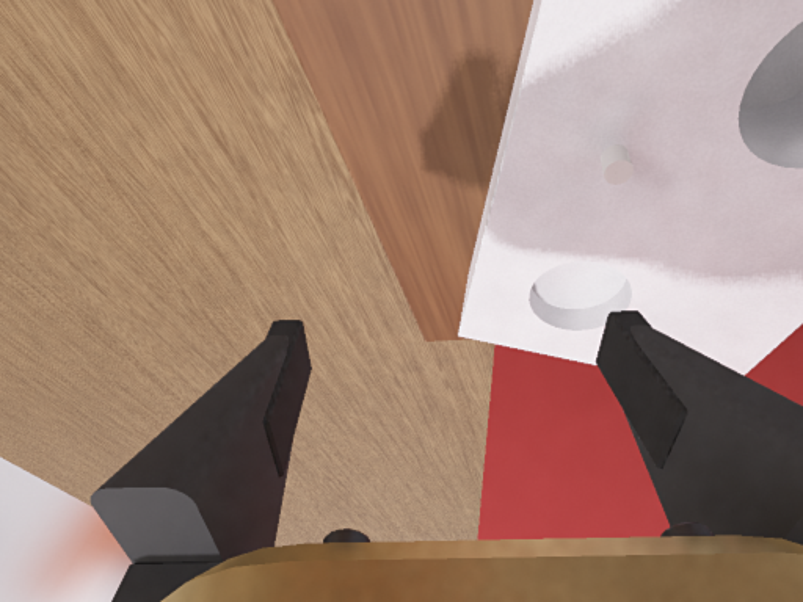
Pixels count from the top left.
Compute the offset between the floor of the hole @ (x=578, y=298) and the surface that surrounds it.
0.012 m.
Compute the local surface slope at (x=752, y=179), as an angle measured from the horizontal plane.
0°.
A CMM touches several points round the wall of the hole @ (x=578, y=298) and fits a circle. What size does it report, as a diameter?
0.035 m.
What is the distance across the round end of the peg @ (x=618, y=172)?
0.007 m.
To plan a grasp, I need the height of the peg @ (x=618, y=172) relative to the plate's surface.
0.009 m.
